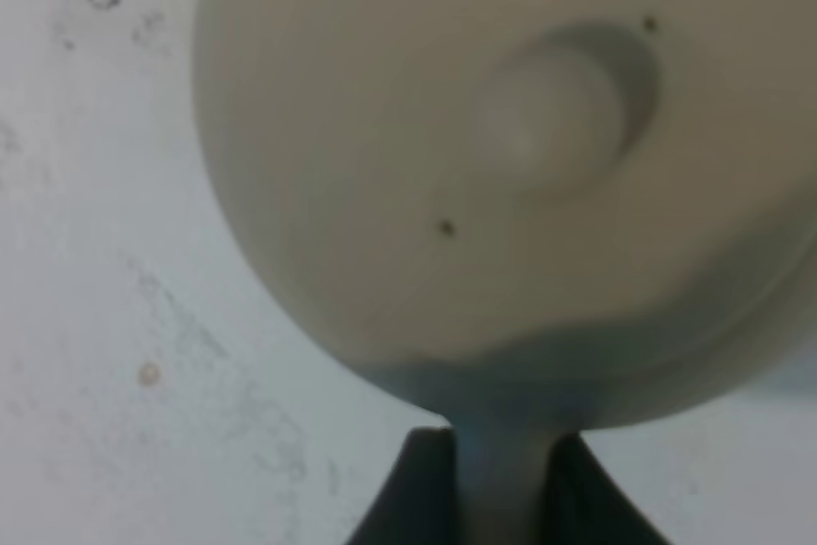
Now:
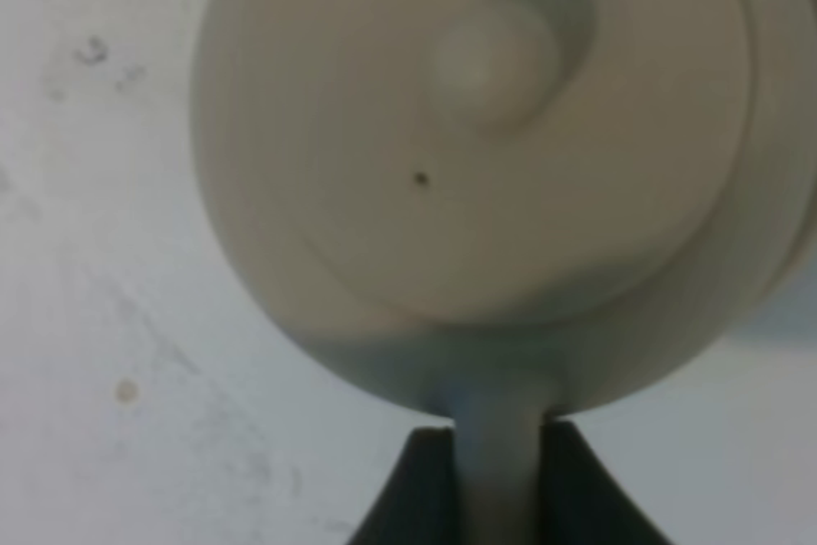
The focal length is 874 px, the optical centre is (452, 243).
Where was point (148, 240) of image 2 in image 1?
[168, 209]
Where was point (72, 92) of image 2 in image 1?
[81, 40]
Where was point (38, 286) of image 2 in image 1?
[48, 258]
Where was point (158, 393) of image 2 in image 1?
[181, 377]
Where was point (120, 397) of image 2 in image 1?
[143, 381]
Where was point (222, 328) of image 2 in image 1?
[249, 308]
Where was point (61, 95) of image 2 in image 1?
[69, 43]
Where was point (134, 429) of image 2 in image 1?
[155, 415]
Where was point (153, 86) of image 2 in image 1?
[170, 33]
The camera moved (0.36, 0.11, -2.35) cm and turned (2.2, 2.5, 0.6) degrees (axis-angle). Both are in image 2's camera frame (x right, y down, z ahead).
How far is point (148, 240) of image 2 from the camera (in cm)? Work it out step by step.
Match in image 1: (168, 209)
Lens distortion: small
Corrected for the turn = (168, 209) rotated by (-2.2, -2.5, -0.6) degrees = (125, 246)
Parallax in x = 125 − 148 = -23 px
Pixels from centre = 125 − 452 = -327 px
Depth = (focal length × move right − pixels from centre × move ahead) ÷ parallax = (874 × 0.36 − (-327) × (-2.35)) ÷ (-23) = (314.64 − 768.45) ÷ (-23) = -453.81 ÷ (-23) = 19.7 cm
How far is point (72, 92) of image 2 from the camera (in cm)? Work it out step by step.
Match in image 1: (81, 40)
Lens distortion: small
Corrected for the turn = (81, 40) rotated by (-2.2, -2.5, -0.6) degrees = (36, 76)
Parallax in x = 36 − 72 = -36 px
Pixels from centre = 36 − 452 = -416 px
Depth = (focal length × move right − pixels from centre × move ahead) ÷ parallax = (874 × 0.36 − (-416) × (-2.35)) ÷ (-36) = (314.64 − 977.6) ÷ (-36) = -662.96 ÷ (-36) = 18.4 cm
